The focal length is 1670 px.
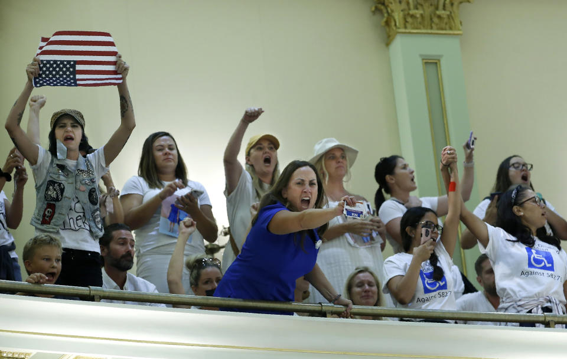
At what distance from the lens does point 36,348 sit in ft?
22.6

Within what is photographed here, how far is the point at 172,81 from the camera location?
15023mm

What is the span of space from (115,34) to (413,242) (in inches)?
235

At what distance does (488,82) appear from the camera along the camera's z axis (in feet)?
54.3

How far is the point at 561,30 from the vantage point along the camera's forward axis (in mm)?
17125

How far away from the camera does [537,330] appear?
27.6 feet

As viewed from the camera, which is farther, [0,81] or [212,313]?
[0,81]

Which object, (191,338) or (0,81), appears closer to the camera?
(191,338)

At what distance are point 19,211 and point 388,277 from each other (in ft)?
7.12

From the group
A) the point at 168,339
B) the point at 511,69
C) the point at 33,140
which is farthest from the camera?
the point at 511,69

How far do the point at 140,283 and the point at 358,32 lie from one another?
741 cm

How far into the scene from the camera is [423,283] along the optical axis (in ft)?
29.9

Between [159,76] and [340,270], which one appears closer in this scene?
[340,270]

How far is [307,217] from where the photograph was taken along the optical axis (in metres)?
7.06

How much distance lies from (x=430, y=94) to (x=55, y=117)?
24.3 ft

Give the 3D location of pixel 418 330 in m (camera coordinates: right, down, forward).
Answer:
(0.65, 0.72, 8.02)

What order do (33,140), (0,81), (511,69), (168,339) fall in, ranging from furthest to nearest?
(511,69) → (0,81) → (33,140) → (168,339)

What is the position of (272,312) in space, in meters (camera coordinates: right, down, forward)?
(-0.05, 0.63, 7.93)

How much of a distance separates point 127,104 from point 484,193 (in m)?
7.01

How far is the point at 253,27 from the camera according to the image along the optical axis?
1577 cm

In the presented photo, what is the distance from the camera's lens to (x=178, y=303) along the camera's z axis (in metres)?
7.42

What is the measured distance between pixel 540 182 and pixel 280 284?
8.85 m

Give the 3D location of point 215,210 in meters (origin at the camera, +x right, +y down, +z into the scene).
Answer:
(-0.58, 0.27, 14.47)
